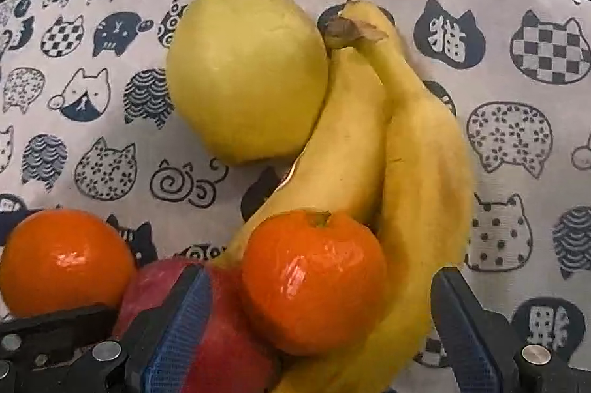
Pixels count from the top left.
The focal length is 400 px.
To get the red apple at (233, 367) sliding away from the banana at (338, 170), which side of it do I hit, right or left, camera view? right
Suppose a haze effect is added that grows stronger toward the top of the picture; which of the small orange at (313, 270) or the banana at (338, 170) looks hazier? the banana
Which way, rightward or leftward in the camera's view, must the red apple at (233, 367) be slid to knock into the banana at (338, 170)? rightward
